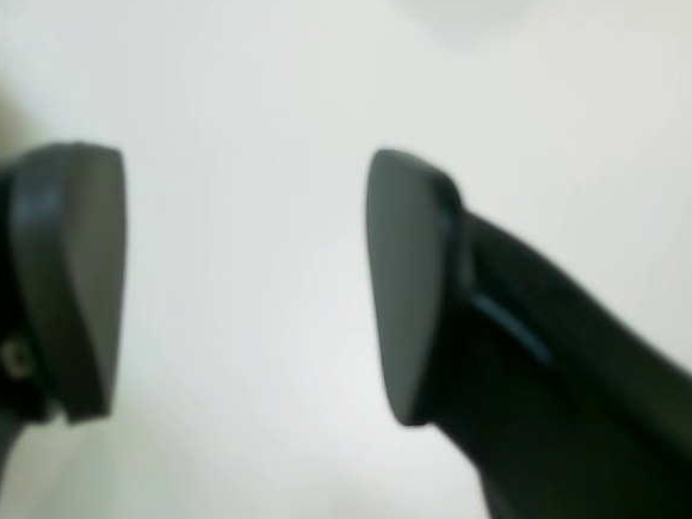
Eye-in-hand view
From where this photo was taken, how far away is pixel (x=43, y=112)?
19.0 centimeters.
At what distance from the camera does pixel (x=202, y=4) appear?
21.4 centimeters.
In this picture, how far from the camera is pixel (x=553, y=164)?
26.3 centimeters.
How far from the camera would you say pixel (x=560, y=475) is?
7.3 centimeters.
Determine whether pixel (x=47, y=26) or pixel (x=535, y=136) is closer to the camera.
Pixel (x=47, y=26).
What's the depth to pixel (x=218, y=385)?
20.5 centimeters.
